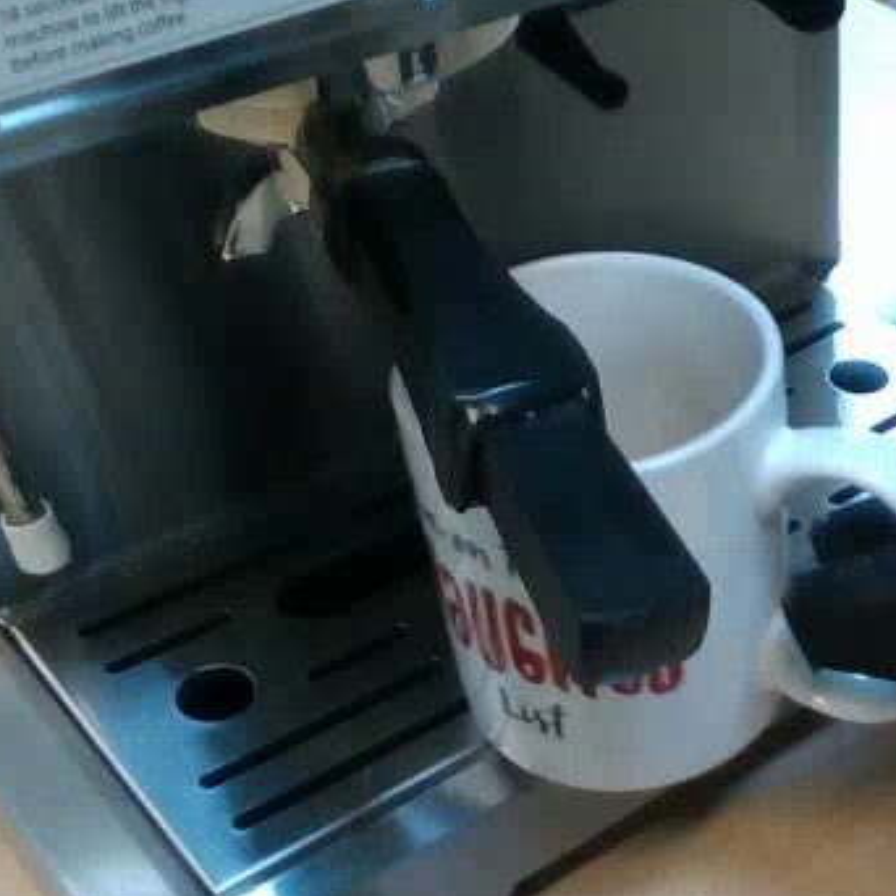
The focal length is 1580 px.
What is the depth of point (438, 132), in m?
0.404
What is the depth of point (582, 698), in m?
0.335
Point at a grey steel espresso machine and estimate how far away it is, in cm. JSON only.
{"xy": [106, 475], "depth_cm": 39.3}
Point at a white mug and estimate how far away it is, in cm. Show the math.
Pixel: (682, 344)
Opposite edges: (611, 254), (750, 743)
Size in the image = √((750 − 611)² + (743 − 254)²) = 508 px
Actual size ≈ 11.4 cm
Depth = focal length × actual size / size in the image = 1580 × 11.4 / 508 = 35.5 cm
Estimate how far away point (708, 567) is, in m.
0.320
